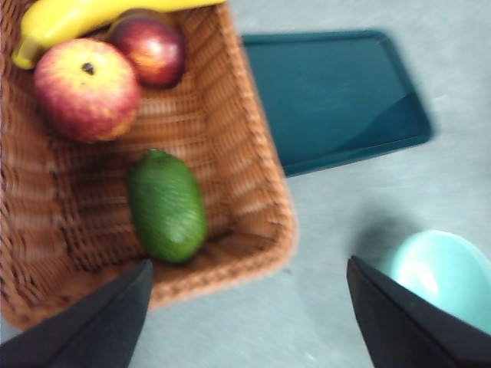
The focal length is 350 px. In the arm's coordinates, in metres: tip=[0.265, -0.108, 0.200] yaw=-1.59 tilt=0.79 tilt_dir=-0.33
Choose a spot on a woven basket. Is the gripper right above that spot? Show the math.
Woven basket: at (253, 146)
Spot straight below the gripper: (199, 295)
Error right in the picture: about 0.039 m
Error up in the picture: about 0.118 m
Picture right, in the arm's axes = (cos(yaw), sin(yaw)) = (cos(-1.59), sin(-1.59)) = (-0.019, -1.000)
Picture up, in the arm's axes = (-sin(yaw), cos(yaw)) = (1.000, -0.019)
Move = error right * picture right + error up * picture up = 0.039 * (-0.019, -1.000) + 0.118 * (1.000, -0.019) = (0.117, -0.041) m
New position = tip + move = (0.265, -0.108) + (0.117, -0.041) = (0.382, -0.149) m
Distance to move = sqrt(0.117^2 + (-0.041)^2) = 0.124 m
Lined up (within 0.02 m)? 0.124 >= 0.02, so no
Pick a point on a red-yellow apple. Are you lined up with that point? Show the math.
Red-yellow apple: at (85, 88)
Spot straight below the gripper: (199, 295)
Error right in the picture: about -0.087 m
Error up in the picture: about 0.129 m
Picture right, in the arm's axes = (cos(yaw), sin(yaw)) = (cos(-1.59), sin(-1.59)) = (-0.019, -1.000)
Picture up, in the arm's axes = (-sin(yaw), cos(yaw)) = (1.000, -0.019)
Move = error right * picture right + error up * picture up = -0.087 * (-0.019, -1.000) + 0.129 * (1.000, -0.019) = (0.131, 0.085) m
New position = tip + move = (0.265, -0.108) + (0.131, 0.085) = (0.396, -0.023) m
Distance to move = sqrt(0.131^2 + 0.085^2) = 0.156 m
Lined up (within 0.02 m)? 0.156 >= 0.02, so no
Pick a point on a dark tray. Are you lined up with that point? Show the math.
Dark tray: at (330, 96)
Spot straight below the gripper: (199, 295)
Error right in the picture: about 0.146 m
Error up in the picture: about 0.221 m
Picture right, in the arm's axes = (cos(yaw), sin(yaw)) = (cos(-1.59), sin(-1.59)) = (-0.019, -1.000)
Picture up, in the arm's axes = (-sin(yaw), cos(yaw)) = (1.000, -0.019)
Move = error right * picture right + error up * picture up = 0.146 * (-0.019, -1.000) + 0.221 * (1.000, -0.019) = (0.218, -0.150) m
New position = tip + move = (0.265, -0.108) + (0.218, -0.150) = (0.483, -0.258) m
Distance to move = sqrt(0.218^2 + (-0.150)^2) = 0.265 m
Lined up (within 0.02 m)? 0.265 >= 0.02, so no
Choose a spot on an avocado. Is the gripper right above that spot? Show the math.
Avocado: at (166, 207)
Spot straight below the gripper: (199, 295)
Error right in the picture: about -0.026 m
Error up in the picture: about 0.058 m
Picture right, in the arm's axes = (cos(yaw), sin(yaw)) = (cos(-1.59), sin(-1.59)) = (-0.019, -1.000)
Picture up, in the arm's axes = (-sin(yaw), cos(yaw)) = (1.000, -0.019)
Move = error right * picture right + error up * picture up = -0.026 * (-0.019, -1.000) + 0.058 * (1.000, -0.019) = (0.058, 0.025) m
New position = tip + move = (0.265, -0.108) + (0.058, 0.025) = (0.323, -0.083) m
Distance to move = sqrt(0.058^2 + 0.025^2) = 0.063 m
Lined up (within 0.02 m)? 0.063 >= 0.02, so no
